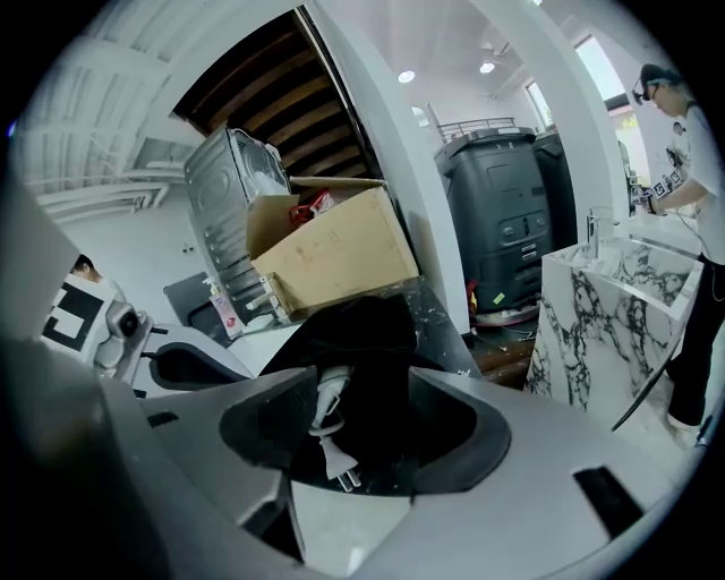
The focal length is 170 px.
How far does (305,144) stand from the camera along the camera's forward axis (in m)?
1.49

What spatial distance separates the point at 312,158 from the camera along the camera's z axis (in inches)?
65.33

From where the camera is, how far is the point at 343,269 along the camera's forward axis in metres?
0.54

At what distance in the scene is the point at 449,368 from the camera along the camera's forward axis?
0.18 meters

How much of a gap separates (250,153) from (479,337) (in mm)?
1770

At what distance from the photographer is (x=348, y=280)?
21.87 inches

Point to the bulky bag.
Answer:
[364, 339]

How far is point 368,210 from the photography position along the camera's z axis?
0.44 m

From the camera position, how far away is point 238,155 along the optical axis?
0.70 m

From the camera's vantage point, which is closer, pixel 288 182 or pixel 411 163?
pixel 411 163

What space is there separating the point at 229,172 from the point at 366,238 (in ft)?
3.06

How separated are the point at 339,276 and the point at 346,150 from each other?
6.219 ft

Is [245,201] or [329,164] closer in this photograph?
[245,201]

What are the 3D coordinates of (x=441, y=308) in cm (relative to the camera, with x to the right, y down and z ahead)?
(15.1, 4.2, 30.9)

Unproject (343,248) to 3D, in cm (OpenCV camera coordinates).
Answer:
(-5.5, -11.4, 50.1)

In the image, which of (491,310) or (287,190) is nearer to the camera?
(491,310)

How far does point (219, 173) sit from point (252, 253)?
0.68 meters

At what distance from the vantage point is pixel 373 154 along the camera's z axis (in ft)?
6.00
